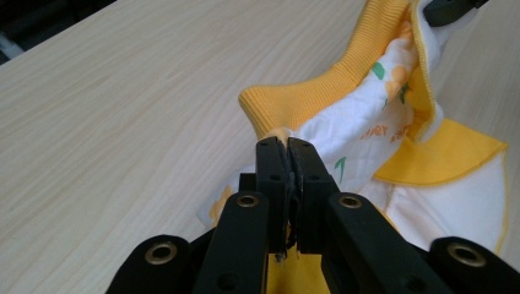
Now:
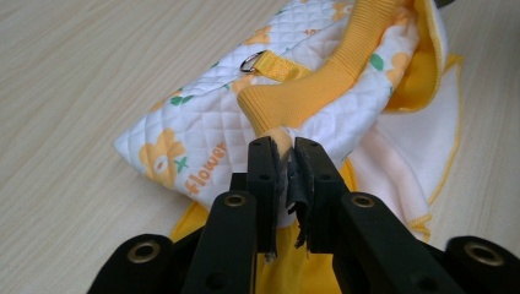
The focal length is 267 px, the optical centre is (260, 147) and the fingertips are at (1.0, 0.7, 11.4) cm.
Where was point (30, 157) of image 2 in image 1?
[124, 214]
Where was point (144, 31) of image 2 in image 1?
[213, 100]
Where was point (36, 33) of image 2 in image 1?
[125, 98]
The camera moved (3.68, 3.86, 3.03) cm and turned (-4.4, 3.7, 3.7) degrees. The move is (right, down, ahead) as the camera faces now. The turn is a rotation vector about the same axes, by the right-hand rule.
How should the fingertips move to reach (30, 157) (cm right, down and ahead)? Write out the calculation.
Same point in image 1: (124, 214)
Lens distortion: small
With the camera's turn undone = (124, 214) rotated by (4.4, -3.7, -3.7) degrees = (108, 204)
Shift in x = 108 - 30 = 78 px
Pixels from centre = 108 - 260 = -152 px
Depth = (focal length × move right - pixels from centre × move ahead) / shift = (267 × 3.68 - (-152) × 3.03) / 78 = (982.56 - (-460.56)) / 78 = 1443.12 / 78 = 18.5 cm
Right of the camera ≈ -16.1 cm
Down from the camera ≈ 0.7 cm
From the fingertips = (right, down, depth) - fingertips = (-16.1, 0.7, 18.5) - (1.0, 0.7, 11.4) = (-17.1, 0.0, 7.1) cm
If I closed now, would that point be between the fingertips? no
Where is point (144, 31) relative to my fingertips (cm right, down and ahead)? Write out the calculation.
Same point in image 1: (213, 100)
Lens distortion: small
With the camera's turn undone = (213, 100) rotated by (4.4, -3.7, -3.7) degrees = (190, 82)
Shift in y = 82 - 31 = 51 px
Pixels from centre = 82 - 147 = -65 px
Depth = (focal length × move down - pixels from centre × move ahead) / shift = (267 × 3.86 - (-65) × 3.03) / 51 = (1030.62 - (-196.95)) / 51 = 1227.57 / 51 = 24.1 cm
Right of the camera ≈ -10.6 cm
Down from the camera ≈ -10.6 cm
From the fingertips = (right, down, depth) - fingertips = (-10.6, -10.6, 24.1) - (1.0, 0.7, 11.4) = (-11.6, -11.3, 12.7) cm
If I closed now, would that point be between the fingertips? no
